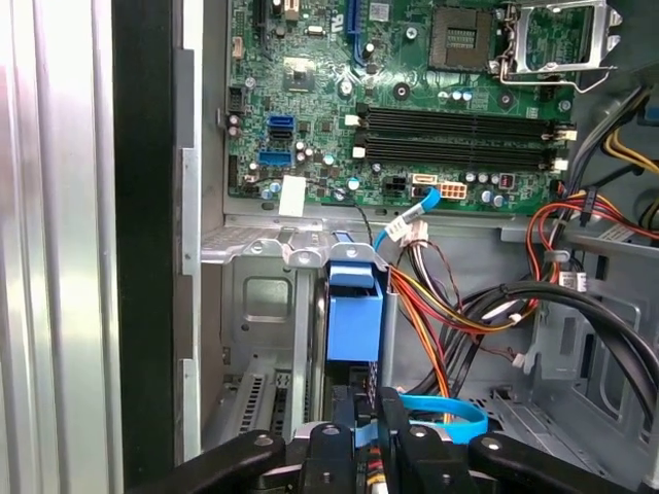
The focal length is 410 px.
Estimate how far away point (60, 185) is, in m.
0.303
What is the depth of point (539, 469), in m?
0.096
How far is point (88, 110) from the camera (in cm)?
29.6
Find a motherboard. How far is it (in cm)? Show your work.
Position in the image: (376, 100)
Edges: (228, 94), (570, 109)
Size in pixels = sqrt((570 - 228)^2 + (109 - 94)^2) = 342 px
Actual size ≈ 24.2 cm
Depth = focal length * actual size / size in pixels = 410 * 24.2 / 342 = 29.0 cm
